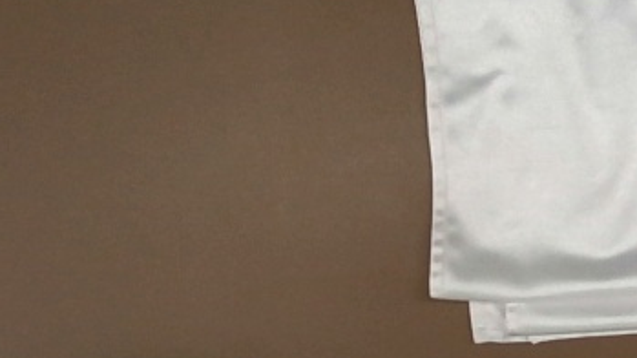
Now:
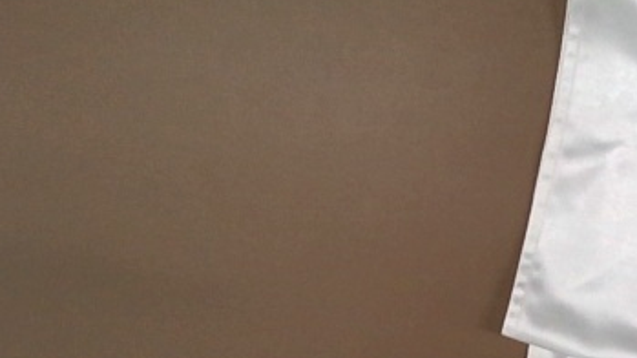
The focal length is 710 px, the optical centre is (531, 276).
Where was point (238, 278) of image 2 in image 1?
[180, 315]
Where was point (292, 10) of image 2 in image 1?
[162, 44]
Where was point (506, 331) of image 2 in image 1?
[434, 293]
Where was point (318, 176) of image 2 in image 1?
[226, 194]
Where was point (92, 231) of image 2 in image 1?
[43, 307]
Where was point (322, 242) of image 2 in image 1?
[246, 257]
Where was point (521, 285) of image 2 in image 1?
[438, 243]
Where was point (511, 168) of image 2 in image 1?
[401, 131]
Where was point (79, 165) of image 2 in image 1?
[17, 248]
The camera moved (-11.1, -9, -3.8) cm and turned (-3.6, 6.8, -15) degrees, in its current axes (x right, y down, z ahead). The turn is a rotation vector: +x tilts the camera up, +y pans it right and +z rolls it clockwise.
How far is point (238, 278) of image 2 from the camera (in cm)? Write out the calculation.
Same point in image 1: (180, 315)
Lens distortion: small
Corrected for the turn = (180, 315) rotated by (3.6, -6.8, 15) degrees = (76, 162)
Disparity in x = 76 - 238 = -162 px
Pixels from centre = 76 - 531 = -455 px
Depth = (focal length * move right - pixels from centre * move ahead) / disparity = (710 * (-11.1) - (-455) * (-3.8)) / (-162) = (-7881 - 1729) / (-162) = -9610 / (-162) = 59.3 cm
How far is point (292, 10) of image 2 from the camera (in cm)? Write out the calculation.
Same point in image 1: (162, 44)
Lens distortion: small
Corrected for the turn = (162, 44) rotated by (3.6, -6.8, 15) degrees = (124, -133)
Disparity in x = 124 - 292 = -168 px
Pixels from centre = 124 - 531 = -407 px
Depth = (focal length * move right - pixels from centre * move ahead) / disparity = (710 * (-11.1) - (-407) * (-3.8)) / (-168) = (-7881 - 1546.6) / (-168) = -9427.6 / (-168) = 56.1 cm
